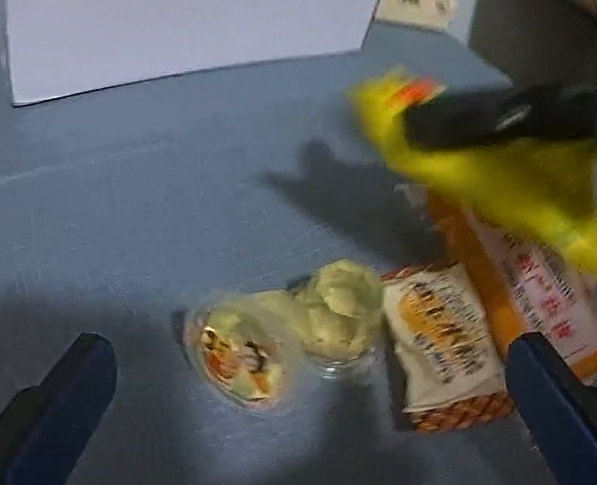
- What's farther from the viewpoint: the spot at pixel [558, 155] or the long orange packet at [531, 283]?
A: the long orange packet at [531, 283] B: the spot at pixel [558, 155]
- A: the long orange packet at [531, 283]
- From where this photo was taken, how far away is the blue-grey table at [31, 221]?
A: 33 centimetres B: 19 centimetres
- B: 19 centimetres
- I'd like to know which is nearer the camera: the small cream-and-orange packet at [447, 352] or the spot at pixel [31, 434].
A: the spot at pixel [31, 434] B: the small cream-and-orange packet at [447, 352]
- A: the spot at pixel [31, 434]
- Next: the spot at pixel [441, 466] or the spot at pixel [367, 153], which is closer to the camera?
A: the spot at pixel [367, 153] B: the spot at pixel [441, 466]
- B: the spot at pixel [441, 466]
- For this photo, is the spot at pixel [581, 32] or the spot at pixel [48, 208] closer to the camera?
A: the spot at pixel [581, 32] B: the spot at pixel [48, 208]
- B: the spot at pixel [48, 208]
